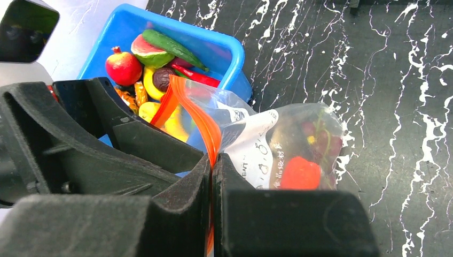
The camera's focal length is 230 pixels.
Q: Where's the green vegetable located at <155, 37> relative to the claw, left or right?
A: left
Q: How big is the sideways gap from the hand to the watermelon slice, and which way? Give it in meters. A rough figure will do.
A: left 0.14 meters
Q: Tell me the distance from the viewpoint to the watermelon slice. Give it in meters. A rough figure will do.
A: approximately 0.48 meters
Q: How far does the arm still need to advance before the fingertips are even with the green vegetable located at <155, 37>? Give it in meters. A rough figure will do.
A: approximately 0.36 meters
